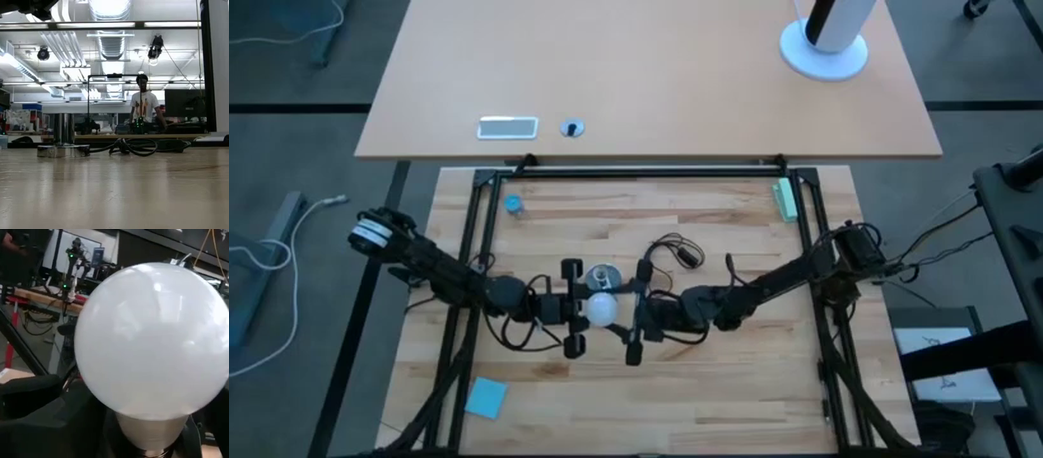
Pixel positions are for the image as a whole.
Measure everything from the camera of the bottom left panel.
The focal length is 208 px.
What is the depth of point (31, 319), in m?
1.903
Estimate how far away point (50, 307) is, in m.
1.737
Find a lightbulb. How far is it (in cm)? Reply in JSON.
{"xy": [155, 340], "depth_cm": 5.8}
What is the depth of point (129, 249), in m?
4.353
